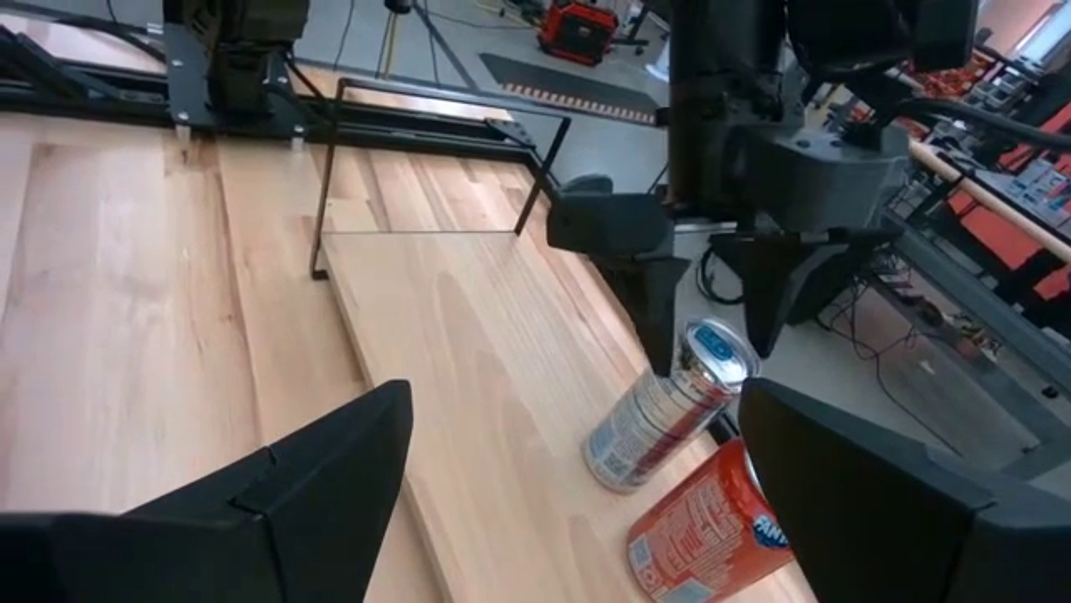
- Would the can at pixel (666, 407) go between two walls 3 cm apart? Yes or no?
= no
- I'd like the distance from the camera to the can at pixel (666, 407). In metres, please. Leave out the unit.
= 0.33
